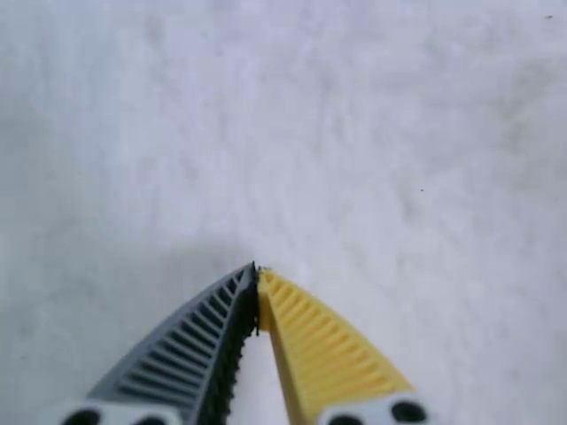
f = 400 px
Q1. Depth estimate for the surface at (82, 232), please. A rough figure will do.
A1. 15 centimeters

Q2. How far is the surface at (123, 186) from me, looking through this camera? A rough figure will do.
A2. 15 centimeters

Q3. What's the z-distance of the surface at (380, 111) from the camera? A rough figure will do.
A3. 15 centimeters

Q4. Determine whether the surface at (475, 374) is positioned farther from the camera than the surface at (158, 365). (Y/N)
A4. Y

Q5. does the surface at (71, 353) sit further than 26 centimeters away from the lens
(Y/N)
A5. N

Q6. quick q: the surface at (243, 111) under 6 centimeters from the cam? (Y/N)
A6. N

